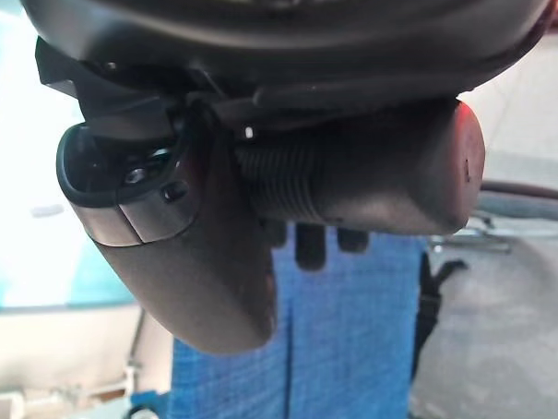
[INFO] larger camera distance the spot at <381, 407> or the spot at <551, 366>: The spot at <551, 366>
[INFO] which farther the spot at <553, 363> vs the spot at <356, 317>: The spot at <553, 363>
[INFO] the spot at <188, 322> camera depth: 68 millimeters
